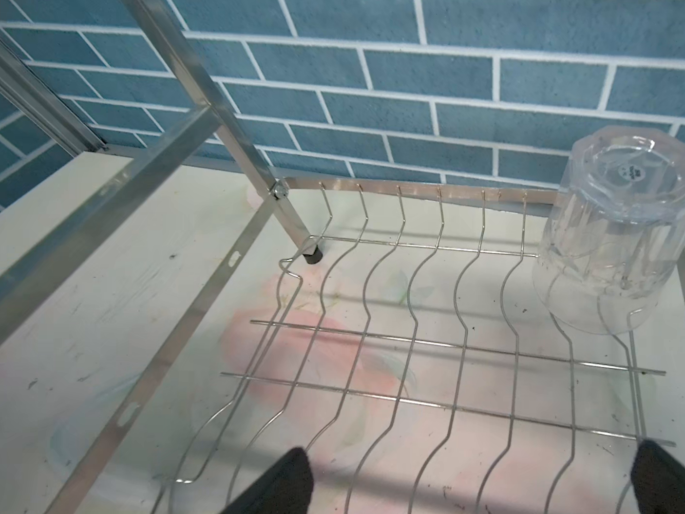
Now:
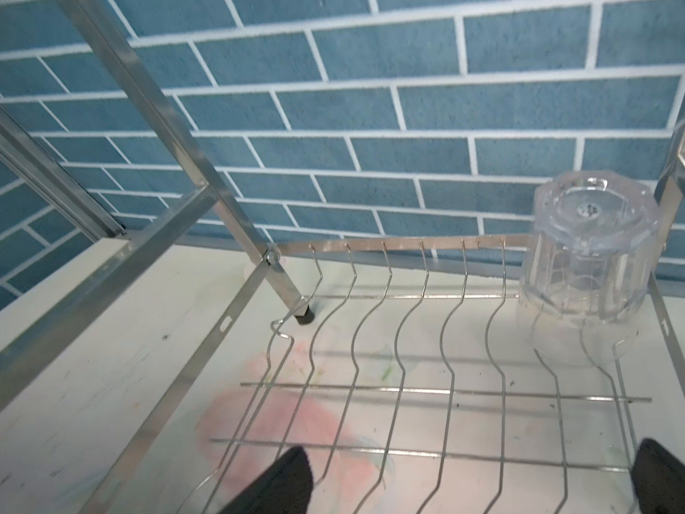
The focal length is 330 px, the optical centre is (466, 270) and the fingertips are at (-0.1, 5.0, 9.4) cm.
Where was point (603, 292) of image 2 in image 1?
[631, 261]
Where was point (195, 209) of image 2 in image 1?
[195, 133]
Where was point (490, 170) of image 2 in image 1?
[513, 96]
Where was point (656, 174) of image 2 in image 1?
[683, 112]
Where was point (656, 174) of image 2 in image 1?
out of view
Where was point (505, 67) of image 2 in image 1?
out of view
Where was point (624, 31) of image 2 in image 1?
out of view
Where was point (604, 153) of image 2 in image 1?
[634, 83]
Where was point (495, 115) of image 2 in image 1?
[525, 33]
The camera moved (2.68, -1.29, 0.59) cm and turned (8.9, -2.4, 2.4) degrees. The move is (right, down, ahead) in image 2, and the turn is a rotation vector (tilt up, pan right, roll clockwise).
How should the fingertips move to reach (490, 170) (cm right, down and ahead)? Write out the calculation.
Same point in image 1: (513, 96)
Lens distortion: small
Corrected for the turn = (513, 96) rotated by (-8.9, 2.4, -2.4) degrees = (518, 154)
Disparity in x = 518 − 490 = 28 px
Pixels from centre = 518 − 466 = 52 px
Depth = (focal length × move right − pixels from centre × move ahead) / disparity = (330 × 2.68 − 52 × 0.59) / 28 = (884.4 − 30.68) / 28 = 853.72 / 28 = 30.5 cm
Right of the camera ≈ 2.2 cm
Down from the camera ≈ -8.7 cm
From the fingertips = (right, down, depth) − fingertips = (2.2, -8.7, 30.5) − (-0.1, 5.0, 9.4) = (2.3, -13.7, 21.1) cm
If I closed now, would that point be between the fingertips? no
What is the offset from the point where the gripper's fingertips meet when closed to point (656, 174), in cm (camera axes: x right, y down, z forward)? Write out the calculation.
Same point in image 1: (683, 112)
Lens distortion: small
Corrected for the turn = (683, 112) rotated by (-8.9, 2.4, -2.4) degrees = (683, 159)
Disparity in x = 683 − 656 = 27 px
Pixels from centre = 683 − 466 = 217 px
Depth = (focal length × move right − pixels from centre × move ahead) / disparity = (330 × 2.68 − 217 × 0.59) / 27 = (884.4 − 128.03) / 27 = 756.37 / 27 = 28.0 cm
Right of the camera ≈ 16.1 cm
Down from the camera ≈ -7.7 cm
From the fingertips = (right, down, depth) − fingertips = (16.1, -7.7, 28.0) − (-0.1, 5.0, 9.4) = (16.2, -12.7, 18.6) cm
If I closed now, would that point be between the fingertips? no
